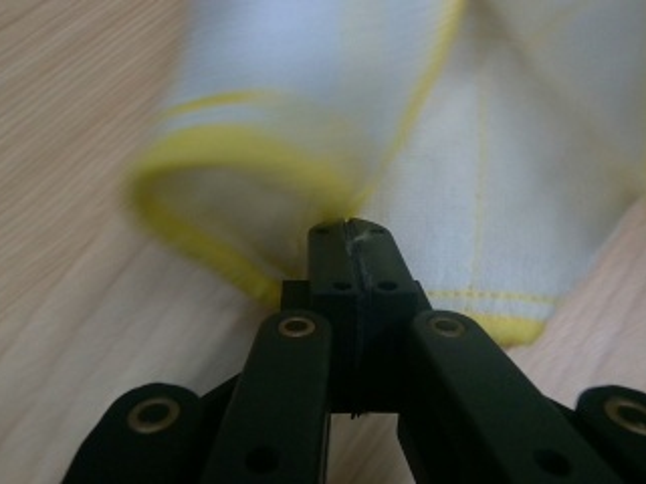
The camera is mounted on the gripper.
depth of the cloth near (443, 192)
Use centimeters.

Approx. 11.4 cm

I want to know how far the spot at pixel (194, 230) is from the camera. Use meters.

Approx. 0.104 m

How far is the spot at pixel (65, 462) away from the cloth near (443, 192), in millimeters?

Approx. 112 mm

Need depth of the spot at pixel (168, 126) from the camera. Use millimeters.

Approx. 132 mm

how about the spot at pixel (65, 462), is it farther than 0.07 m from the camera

Yes

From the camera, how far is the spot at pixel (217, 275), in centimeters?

Approx. 11.1 cm

